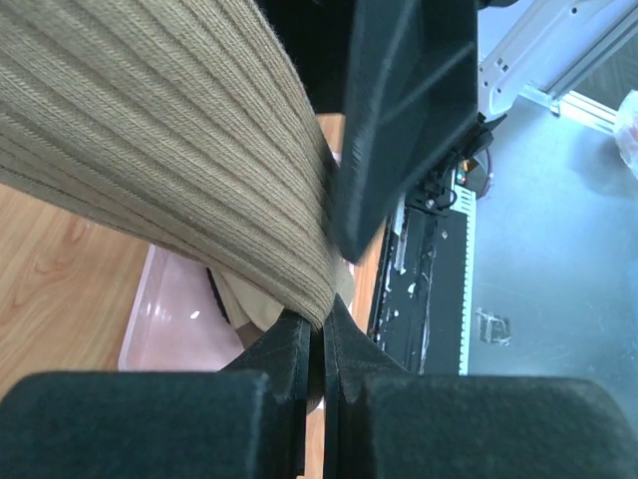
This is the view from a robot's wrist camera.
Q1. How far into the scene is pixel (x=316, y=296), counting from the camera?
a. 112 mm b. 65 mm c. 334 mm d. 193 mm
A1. a

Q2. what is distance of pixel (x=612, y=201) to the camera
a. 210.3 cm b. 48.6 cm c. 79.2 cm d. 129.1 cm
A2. c

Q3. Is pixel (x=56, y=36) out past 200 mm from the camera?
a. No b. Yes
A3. a

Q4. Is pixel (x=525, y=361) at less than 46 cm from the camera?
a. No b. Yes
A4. a

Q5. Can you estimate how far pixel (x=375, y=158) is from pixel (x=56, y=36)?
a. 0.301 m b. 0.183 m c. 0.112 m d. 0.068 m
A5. d

